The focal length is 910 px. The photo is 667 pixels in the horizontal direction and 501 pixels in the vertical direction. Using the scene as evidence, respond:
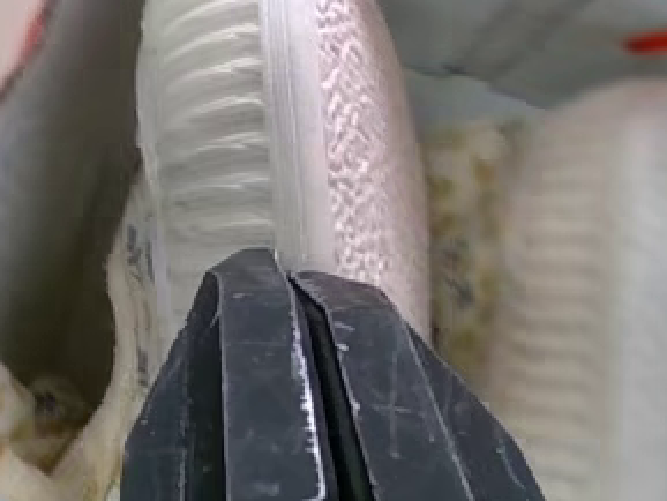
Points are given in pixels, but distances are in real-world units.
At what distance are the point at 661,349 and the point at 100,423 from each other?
3.20 inches

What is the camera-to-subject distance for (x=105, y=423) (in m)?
0.117

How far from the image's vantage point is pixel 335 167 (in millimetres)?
106

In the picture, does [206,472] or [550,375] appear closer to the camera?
[206,472]

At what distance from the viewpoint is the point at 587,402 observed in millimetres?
137

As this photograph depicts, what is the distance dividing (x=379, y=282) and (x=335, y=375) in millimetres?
37

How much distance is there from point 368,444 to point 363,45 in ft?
0.218

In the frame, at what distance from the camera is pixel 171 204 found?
0.110 metres

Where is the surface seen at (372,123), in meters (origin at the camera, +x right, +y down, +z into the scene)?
(0.005, -0.016, 0.114)

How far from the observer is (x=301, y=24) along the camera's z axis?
0.358ft

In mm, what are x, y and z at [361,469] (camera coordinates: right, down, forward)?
(2, 15, 63)

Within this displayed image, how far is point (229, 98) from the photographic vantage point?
0.108 metres

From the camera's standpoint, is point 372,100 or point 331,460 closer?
point 331,460

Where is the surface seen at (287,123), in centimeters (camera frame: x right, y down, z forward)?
(-0.6, -1.5, 10.6)

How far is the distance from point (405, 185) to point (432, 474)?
0.063m

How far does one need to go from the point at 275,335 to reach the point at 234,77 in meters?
0.046

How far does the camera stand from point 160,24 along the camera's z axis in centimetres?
11.6

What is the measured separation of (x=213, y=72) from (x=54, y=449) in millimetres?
63

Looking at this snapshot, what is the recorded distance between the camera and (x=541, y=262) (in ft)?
0.507

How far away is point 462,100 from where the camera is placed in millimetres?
177
